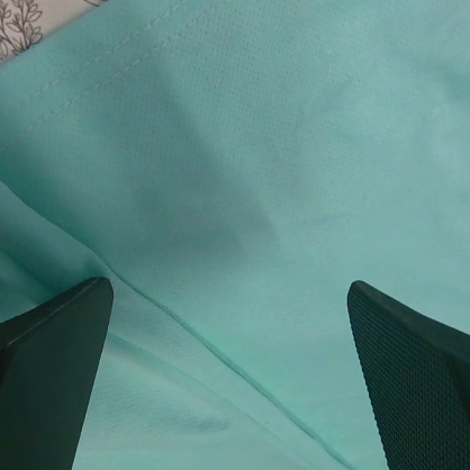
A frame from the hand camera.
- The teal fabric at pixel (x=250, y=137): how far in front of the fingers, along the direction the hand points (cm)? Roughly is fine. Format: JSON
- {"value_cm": 4}
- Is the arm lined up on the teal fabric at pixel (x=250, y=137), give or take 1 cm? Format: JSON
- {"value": false}
